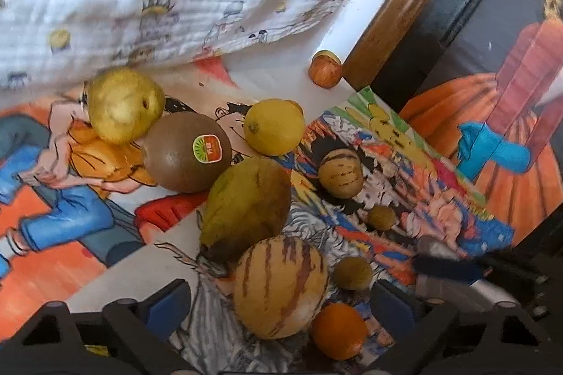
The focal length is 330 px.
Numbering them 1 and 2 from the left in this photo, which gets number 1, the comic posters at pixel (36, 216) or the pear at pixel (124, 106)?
The comic posters.
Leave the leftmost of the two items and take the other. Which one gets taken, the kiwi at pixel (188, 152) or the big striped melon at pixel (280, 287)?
The big striped melon.
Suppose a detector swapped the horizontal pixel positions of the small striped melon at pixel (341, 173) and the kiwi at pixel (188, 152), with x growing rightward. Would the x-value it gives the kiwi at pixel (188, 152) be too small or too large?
Too large.
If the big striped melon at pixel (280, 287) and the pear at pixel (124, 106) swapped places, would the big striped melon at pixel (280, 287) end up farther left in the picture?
Yes.
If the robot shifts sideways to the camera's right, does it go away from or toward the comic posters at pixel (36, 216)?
Away from.
